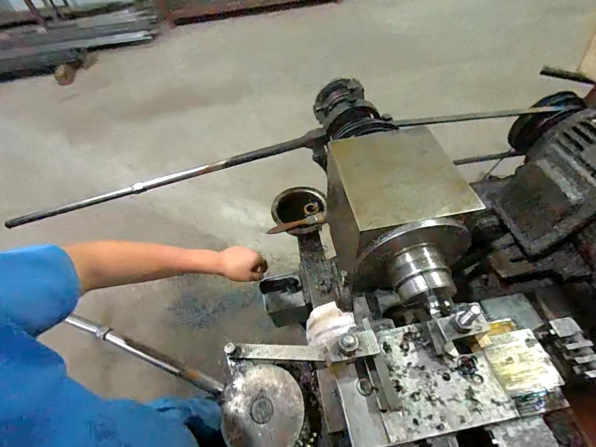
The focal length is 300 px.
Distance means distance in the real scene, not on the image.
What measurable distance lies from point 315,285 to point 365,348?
0.331 m

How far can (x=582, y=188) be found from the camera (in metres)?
0.425

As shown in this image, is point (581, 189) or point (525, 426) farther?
point (581, 189)

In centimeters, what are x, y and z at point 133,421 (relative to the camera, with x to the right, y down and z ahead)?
(-22.0, 26.5, 40.6)

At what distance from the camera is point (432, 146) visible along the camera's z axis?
1.434ft

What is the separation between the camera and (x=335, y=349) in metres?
0.334

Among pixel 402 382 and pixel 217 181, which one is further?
pixel 217 181

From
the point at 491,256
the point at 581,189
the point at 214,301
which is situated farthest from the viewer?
the point at 214,301

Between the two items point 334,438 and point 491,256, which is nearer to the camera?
point 334,438

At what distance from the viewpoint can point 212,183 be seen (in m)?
1.685

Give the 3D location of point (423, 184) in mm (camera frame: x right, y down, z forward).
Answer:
(165, -51, 396)

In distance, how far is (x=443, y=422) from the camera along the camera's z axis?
1.033ft

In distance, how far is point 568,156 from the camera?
1.475ft

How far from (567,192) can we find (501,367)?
0.266 meters

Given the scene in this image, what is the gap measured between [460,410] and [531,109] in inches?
21.91

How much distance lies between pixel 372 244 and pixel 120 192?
1.631ft

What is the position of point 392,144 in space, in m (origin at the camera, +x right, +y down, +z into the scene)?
(0.139, -0.115, 0.442)

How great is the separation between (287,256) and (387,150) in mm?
1094

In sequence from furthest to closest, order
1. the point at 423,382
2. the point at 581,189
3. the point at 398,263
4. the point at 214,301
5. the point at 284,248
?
the point at 284,248 > the point at 214,301 > the point at 581,189 > the point at 398,263 > the point at 423,382

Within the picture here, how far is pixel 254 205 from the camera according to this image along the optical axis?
5.577 feet

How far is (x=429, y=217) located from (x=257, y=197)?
1.531 metres

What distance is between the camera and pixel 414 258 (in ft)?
1.232

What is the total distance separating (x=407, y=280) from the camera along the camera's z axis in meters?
0.373
